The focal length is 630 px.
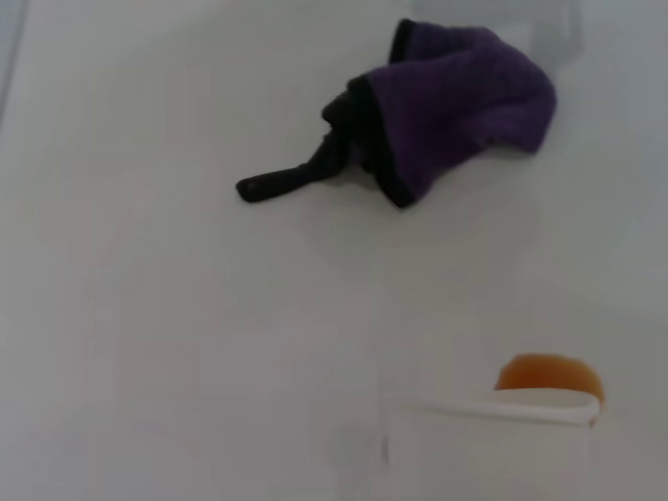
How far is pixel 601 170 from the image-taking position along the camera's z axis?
0.29 meters

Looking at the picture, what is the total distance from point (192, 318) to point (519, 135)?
0.19 metres

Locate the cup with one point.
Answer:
(491, 459)

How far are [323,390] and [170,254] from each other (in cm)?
13.4

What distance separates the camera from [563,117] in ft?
1.01

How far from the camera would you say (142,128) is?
0.43 meters

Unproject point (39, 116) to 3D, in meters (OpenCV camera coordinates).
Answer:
(-0.222, -0.106, 0.494)

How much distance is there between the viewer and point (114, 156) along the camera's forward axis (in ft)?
1.42

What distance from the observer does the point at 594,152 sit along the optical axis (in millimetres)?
292

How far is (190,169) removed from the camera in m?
0.40

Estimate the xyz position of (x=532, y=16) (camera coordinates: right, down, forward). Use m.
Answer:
(0.110, -0.128, 0.345)

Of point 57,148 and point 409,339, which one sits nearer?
point 409,339

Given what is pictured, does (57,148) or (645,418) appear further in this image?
(57,148)

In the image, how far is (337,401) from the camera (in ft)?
0.93

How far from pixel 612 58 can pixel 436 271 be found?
137mm

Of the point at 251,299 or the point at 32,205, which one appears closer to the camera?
the point at 251,299

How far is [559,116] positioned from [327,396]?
17.3 centimetres

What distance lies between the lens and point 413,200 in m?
0.31
